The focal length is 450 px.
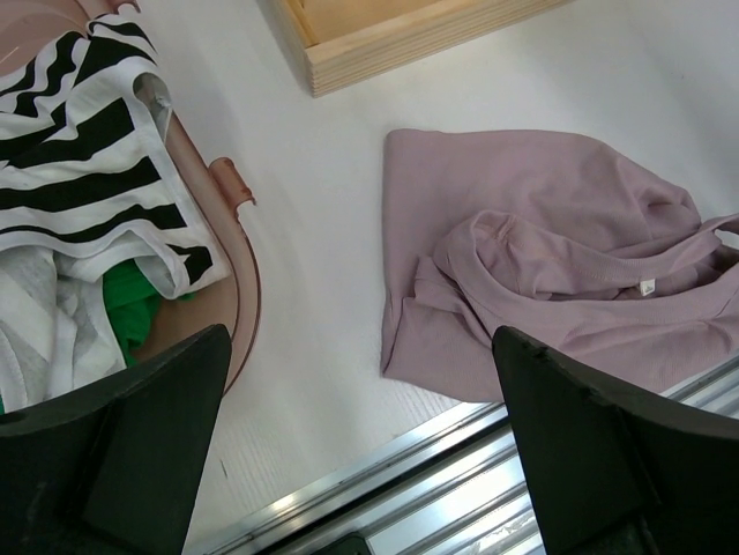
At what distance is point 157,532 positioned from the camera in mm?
100

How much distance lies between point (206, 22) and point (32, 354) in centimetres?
36.4

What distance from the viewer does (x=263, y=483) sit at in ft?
1.183

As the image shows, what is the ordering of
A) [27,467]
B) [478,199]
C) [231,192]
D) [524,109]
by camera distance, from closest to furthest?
1. [27,467]
2. [231,192]
3. [478,199]
4. [524,109]

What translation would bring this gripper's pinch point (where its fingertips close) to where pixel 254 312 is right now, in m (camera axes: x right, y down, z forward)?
(-0.072, 0.000, 0.137)

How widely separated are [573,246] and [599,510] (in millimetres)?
329

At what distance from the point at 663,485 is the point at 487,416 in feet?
1.093

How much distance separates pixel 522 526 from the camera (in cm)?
36.4

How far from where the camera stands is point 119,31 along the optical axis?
11.16 inches

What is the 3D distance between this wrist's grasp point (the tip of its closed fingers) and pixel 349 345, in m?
0.243

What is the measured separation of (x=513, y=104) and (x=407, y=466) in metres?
0.361

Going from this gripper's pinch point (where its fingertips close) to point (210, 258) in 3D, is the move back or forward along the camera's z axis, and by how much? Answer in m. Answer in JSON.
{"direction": "forward", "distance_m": 0.187}

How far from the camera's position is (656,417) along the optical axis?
7.6cm

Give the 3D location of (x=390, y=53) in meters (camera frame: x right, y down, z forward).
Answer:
(0.019, -0.219, 0.431)

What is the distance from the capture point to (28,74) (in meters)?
0.341

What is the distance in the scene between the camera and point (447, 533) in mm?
360

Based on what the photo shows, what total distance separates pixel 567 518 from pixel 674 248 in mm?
342

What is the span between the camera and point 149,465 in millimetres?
96

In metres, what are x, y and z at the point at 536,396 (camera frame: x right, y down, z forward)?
(0.043, 0.030, 0.118)

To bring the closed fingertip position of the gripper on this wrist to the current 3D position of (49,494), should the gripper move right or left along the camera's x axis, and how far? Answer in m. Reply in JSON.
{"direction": "left", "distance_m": 0.046}

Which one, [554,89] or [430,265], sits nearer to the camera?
[430,265]

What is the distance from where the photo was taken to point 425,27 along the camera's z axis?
1.377 ft

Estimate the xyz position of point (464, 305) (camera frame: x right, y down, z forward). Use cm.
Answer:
(7.6, 2.0, 36.8)

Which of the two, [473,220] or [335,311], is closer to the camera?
[473,220]

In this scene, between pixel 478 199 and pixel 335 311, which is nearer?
pixel 335 311

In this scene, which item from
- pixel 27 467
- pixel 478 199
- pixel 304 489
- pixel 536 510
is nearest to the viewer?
pixel 27 467

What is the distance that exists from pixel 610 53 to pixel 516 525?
0.476 meters
